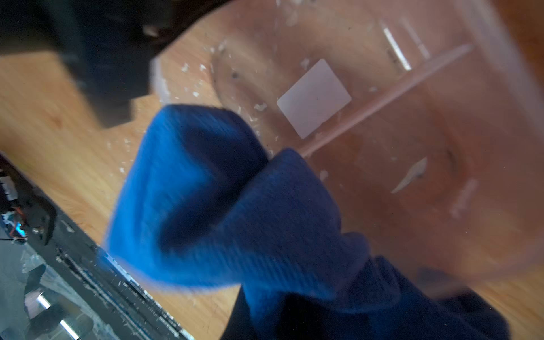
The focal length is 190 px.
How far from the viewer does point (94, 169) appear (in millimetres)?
238

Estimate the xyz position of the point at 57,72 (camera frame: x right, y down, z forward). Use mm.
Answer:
(-250, -103, 227)

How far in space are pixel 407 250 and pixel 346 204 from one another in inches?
2.09

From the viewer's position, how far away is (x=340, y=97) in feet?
0.453

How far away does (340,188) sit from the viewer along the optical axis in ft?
0.492

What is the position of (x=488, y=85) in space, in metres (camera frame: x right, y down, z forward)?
(0.132, -0.044, 0.113)

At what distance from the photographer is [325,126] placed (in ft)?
0.476

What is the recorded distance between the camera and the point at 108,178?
23.3 centimetres

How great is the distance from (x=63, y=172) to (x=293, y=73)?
0.327m

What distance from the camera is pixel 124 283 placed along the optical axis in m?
0.266

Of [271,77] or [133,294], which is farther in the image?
[133,294]

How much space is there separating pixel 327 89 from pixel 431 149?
79 millimetres

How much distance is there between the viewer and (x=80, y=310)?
309 millimetres

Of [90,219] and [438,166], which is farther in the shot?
[90,219]

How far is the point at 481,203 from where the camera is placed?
0.407 feet

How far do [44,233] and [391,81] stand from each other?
1.557 ft

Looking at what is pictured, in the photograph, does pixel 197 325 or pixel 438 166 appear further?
pixel 197 325

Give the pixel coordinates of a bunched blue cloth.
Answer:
[220,206]
